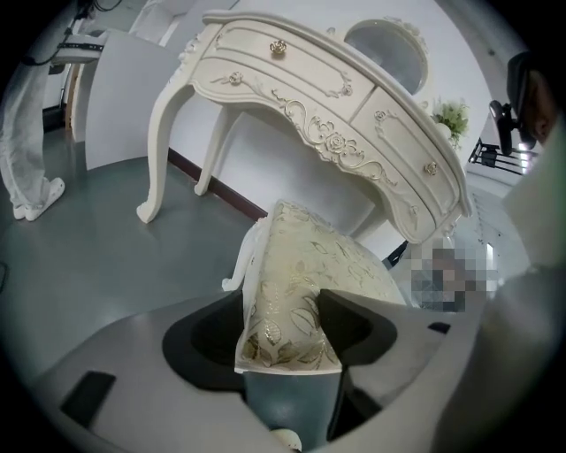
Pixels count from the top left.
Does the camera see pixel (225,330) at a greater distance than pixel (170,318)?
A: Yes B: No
A
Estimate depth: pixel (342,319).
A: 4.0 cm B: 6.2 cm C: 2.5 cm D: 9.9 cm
B
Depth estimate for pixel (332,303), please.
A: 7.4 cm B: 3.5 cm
A
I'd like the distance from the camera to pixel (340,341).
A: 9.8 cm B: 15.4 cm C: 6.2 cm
C
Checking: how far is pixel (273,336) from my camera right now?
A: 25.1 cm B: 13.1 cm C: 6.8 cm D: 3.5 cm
C
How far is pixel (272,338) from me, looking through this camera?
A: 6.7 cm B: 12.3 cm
A
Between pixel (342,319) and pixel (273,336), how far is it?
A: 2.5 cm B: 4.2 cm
B
